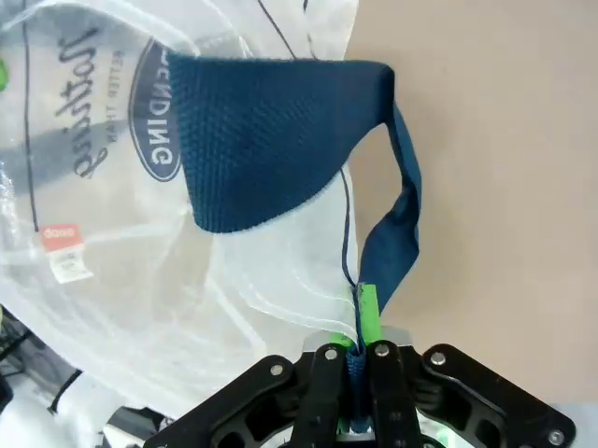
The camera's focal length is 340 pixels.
quick q: the spot at (394, 427) under 3.5 centimeters from the cam?
A) Yes
B) No
B

What distance is the spot at (404, 430) from the camera at?
A) 6.4 centimeters
B) 3.3 centimeters
C) 12.7 centimeters
A

Which object has the greater depth, the spot at (333, 352) or the spot at (314, 415)?
A) the spot at (314, 415)
B) the spot at (333, 352)
B

i need the depth for the spot at (325, 376)
A) 22.4 centimeters
B) 8.6 centimeters
C) 5.3 centimeters
D) 13.8 centimeters
B

Tell me the distance from the viewpoint to the spot at (391, 420).
A) 12.8 centimeters
B) 3.6 centimeters
C) 24.0 centimeters
D) 6.8 centimeters
D

If I drew a straight line from the spot at (404, 430) to the spot at (391, 420), how long would it be?
0.4 centimeters

Range to the spot at (384, 363)?
A) 15.0 centimeters
B) 8.7 centimeters
B

